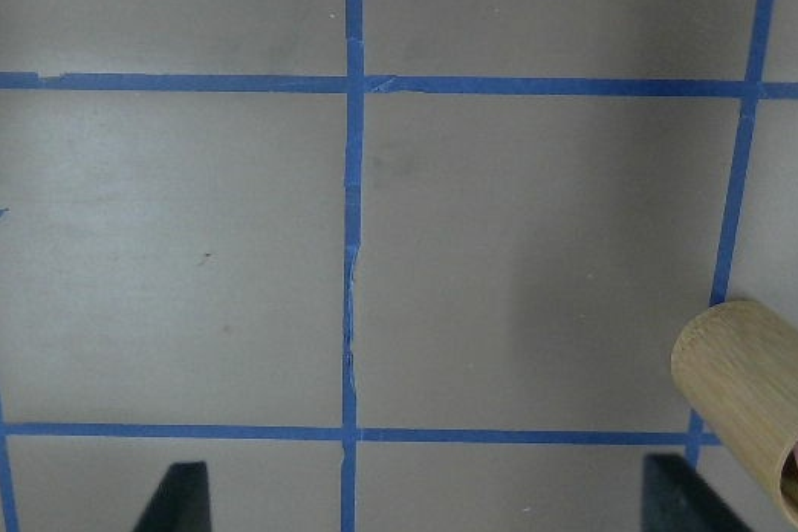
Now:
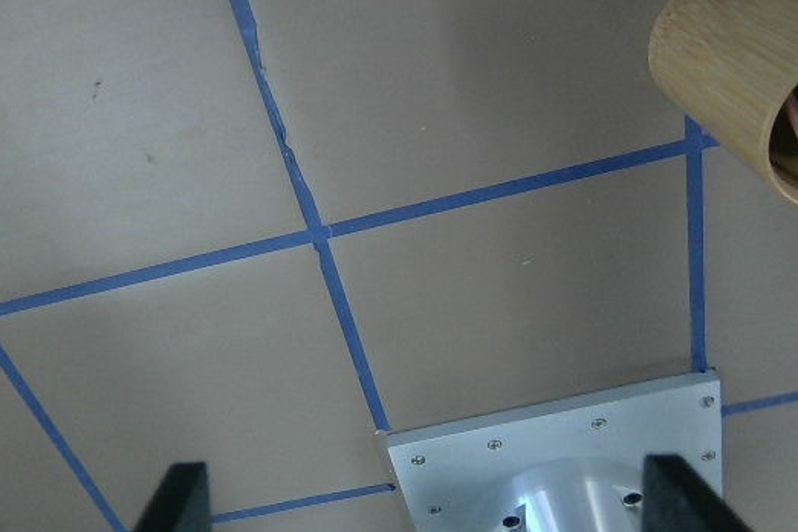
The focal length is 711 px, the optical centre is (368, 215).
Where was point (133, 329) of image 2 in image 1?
[144, 480]
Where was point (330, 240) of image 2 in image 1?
[359, 443]
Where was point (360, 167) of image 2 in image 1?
[406, 384]
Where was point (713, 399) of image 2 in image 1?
out of view
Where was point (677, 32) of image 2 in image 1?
[704, 346]
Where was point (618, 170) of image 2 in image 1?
[626, 445]
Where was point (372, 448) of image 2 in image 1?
out of view
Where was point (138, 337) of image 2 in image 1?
[145, 489]
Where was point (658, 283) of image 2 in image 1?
out of view
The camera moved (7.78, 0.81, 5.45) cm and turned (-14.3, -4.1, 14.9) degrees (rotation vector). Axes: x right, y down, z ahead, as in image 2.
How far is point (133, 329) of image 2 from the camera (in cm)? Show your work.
Same point in image 1: (144, 480)
Lens distortion: small
Without the rotation = (144, 480) rotated by (14.3, 4.1, -14.9) degrees = (258, 328)
Disparity in x = 258 - 133 = 125 px
Pixels from centre = 258 - 368 = -110 px
Depth = (focal length * move right - pixels from centre * move ahead) / disparity = (711 * 7.78 - (-110) * 5.45) / 125 = (5531.58 - (-599.5)) / 125 = 6131.08 / 125 = 49.0 cm
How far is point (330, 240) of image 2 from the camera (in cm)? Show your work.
Same point in image 1: (359, 443)
Lens distortion: small
Without the rotation = (359, 443) rotated by (14.3, 4.1, -14.9) degrees = (443, 249)
Disparity in x = 443 - 330 = 113 px
Pixels from centre = 443 - 368 = 75 px
Depth = (focal length * move right - pixels from centre * move ahead) / disparity = (711 * 7.78 - 75 * 5.45) / 113 = (5531.58 - 408.75) / 113 = 5122.83 / 113 = 45.3 cm
